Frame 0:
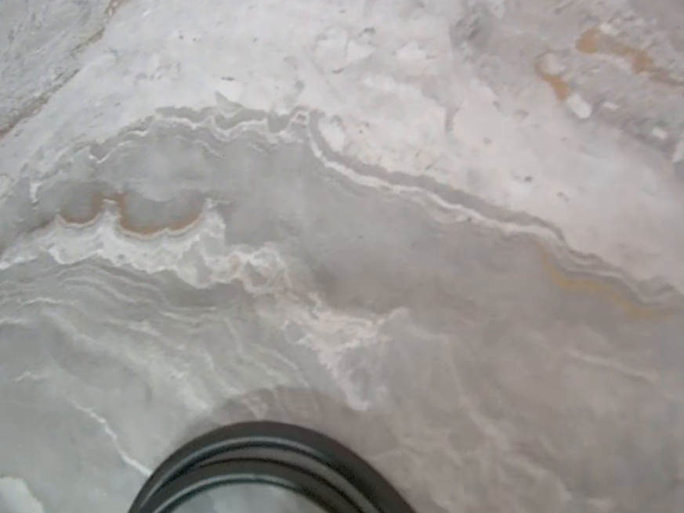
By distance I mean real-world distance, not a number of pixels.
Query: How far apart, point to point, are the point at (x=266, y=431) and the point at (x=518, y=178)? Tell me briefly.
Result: Best guess: 7.4 cm.
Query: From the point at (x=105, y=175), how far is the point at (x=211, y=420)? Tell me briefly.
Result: Looks like 7.8 cm.
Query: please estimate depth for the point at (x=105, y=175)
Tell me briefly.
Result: Approximately 15.5 cm.
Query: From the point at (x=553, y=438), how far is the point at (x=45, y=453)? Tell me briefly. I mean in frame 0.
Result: Roughly 12.4 cm.
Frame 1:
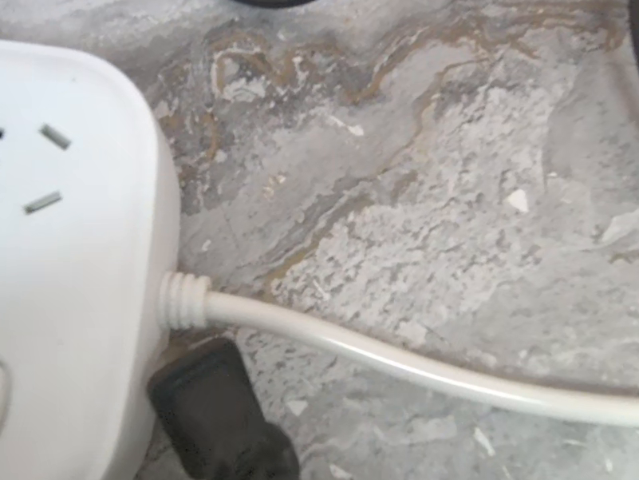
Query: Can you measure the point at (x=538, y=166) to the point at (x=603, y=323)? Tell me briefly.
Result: Close to 4.0 cm.
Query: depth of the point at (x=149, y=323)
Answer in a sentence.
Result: I'd say 10.2 cm.
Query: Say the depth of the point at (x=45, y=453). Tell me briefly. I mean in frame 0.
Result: About 13.3 cm from the camera.
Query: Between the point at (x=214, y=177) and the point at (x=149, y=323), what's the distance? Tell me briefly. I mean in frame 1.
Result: Looks like 4.7 cm.
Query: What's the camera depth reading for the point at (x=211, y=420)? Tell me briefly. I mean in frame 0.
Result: 12.0 cm, roughly.
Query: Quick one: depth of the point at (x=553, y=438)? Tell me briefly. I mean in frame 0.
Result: About 9.6 cm from the camera.
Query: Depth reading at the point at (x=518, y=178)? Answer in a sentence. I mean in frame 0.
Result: It's about 11.4 cm away.
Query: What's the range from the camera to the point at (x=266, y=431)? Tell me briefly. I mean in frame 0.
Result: About 11.2 cm from the camera.
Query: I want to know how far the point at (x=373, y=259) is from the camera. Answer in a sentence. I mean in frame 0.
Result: The camera is 11.9 cm from the point at (x=373, y=259).
